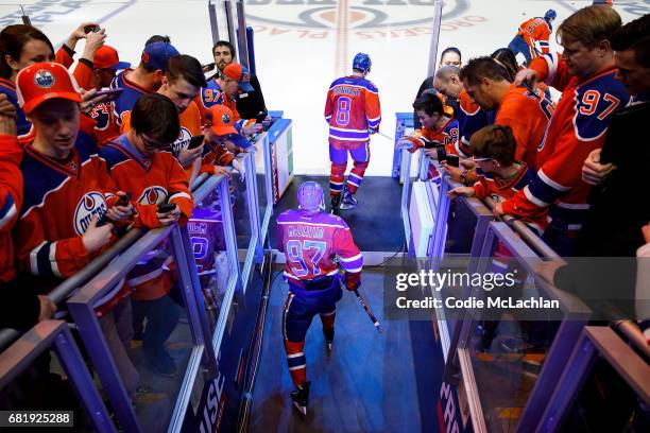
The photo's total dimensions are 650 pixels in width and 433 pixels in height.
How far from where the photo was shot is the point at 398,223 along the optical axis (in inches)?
162

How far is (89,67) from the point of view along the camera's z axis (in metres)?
2.21

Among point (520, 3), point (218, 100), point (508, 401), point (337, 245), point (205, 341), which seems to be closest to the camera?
point (508, 401)

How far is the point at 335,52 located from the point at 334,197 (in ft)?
21.3

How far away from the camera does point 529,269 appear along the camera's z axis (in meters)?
1.15

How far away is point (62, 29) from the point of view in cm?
1050

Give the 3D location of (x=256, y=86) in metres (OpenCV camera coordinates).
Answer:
(-0.66, -1.26, 4.06)

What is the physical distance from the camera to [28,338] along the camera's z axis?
850 millimetres

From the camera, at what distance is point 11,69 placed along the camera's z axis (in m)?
1.79

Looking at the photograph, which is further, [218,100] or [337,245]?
[218,100]

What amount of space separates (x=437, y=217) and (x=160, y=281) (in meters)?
1.50

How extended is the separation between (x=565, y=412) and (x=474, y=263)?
0.69m

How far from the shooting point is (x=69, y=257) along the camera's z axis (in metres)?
1.17

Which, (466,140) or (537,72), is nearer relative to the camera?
(537,72)

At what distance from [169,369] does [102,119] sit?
1.32 meters

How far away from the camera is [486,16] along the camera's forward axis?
1202 centimetres

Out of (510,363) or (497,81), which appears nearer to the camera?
(510,363)

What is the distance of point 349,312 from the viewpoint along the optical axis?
324 cm

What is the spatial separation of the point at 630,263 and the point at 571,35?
906 mm

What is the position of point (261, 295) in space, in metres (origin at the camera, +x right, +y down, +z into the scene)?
(-0.49, 0.61, 3.23)

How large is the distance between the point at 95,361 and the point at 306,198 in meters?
1.37

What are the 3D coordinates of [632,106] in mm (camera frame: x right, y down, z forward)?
(793, -283, 1084)

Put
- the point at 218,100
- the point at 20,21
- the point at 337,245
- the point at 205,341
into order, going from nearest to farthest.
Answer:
1. the point at 205,341
2. the point at 337,245
3. the point at 218,100
4. the point at 20,21
